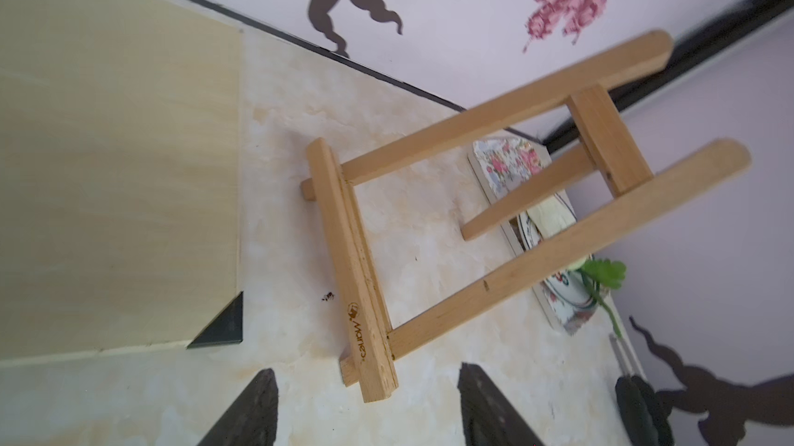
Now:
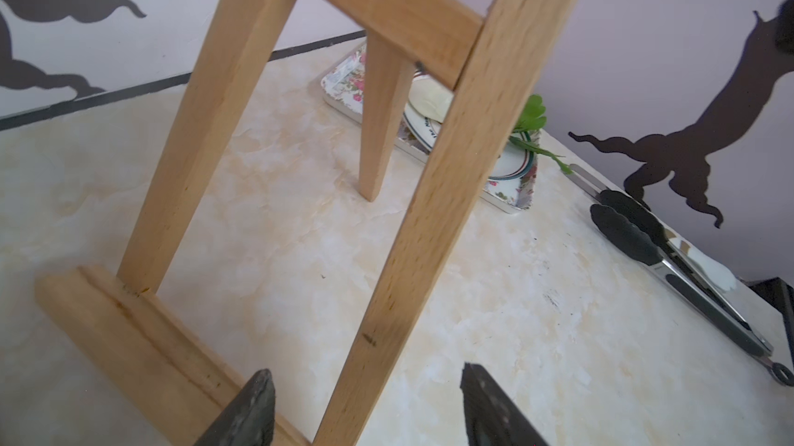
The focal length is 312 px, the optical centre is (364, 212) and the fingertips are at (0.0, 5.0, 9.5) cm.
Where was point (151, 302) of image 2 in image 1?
[350, 189]
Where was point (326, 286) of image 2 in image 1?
[415, 266]
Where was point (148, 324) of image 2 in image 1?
[351, 199]
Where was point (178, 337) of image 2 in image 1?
[360, 217]
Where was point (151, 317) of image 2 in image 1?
[352, 197]
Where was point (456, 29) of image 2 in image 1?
[637, 171]
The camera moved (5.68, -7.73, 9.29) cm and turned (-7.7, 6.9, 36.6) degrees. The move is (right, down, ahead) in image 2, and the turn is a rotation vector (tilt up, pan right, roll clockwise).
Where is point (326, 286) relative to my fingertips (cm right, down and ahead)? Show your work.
Match in image 1: (415, 266)
Lens distortion: small
Corrected for the turn = (415, 266) rotated by (7.7, -6.9, -36.6) degrees = (388, 197)
Shift in y = 197 - 286 = -89 px
Pixels from centre = 197 - 212 = -15 px
Depth = (focal length * move down - pixels from centre * move ahead) / shift = (312 * (-7.73) - (-15) * 9.29) / (-89) = (-2411.76 - (-139.35)) / (-89) = -2272.41 / (-89) = 25.5 cm
Right of the camera: about -3.1 cm
Down from the camera: about 5.7 cm
Offset = (right, down, depth) - fingertips = (-3.1, 5.7, 25.5) - (0.0, 5.0, 9.5) = (-3.1, 0.7, 16.0) cm
Would the fingertips close on that exact spot? no
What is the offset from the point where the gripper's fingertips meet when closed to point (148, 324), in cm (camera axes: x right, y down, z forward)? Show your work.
Match in image 1: (351, 199)
Lens distortion: small
Corrected for the turn = (351, 199) rotated by (7.7, -6.9, -36.6) degrees = (297, 181)
Shift in x = 297 - 148 = 149 px
Pixels from centre = 297 - 364 = -67 px
Depth = (focal length * move right - pixels from centre * move ahead) / shift = (312 * 5.68 - (-67) * 9.29) / 149 = (1772.16 - (-622.43)) / 149 = 2394.59 / 149 = 16.1 cm
Right of the camera: about -11.3 cm
Down from the camera: about 5.4 cm
Offset = (right, down, depth) - fingertips = (-11.3, 5.4, 16.1) - (0.0, 5.0, 9.5) = (-11.3, 0.4, 6.6) cm
Would the fingertips close on that exact spot? no
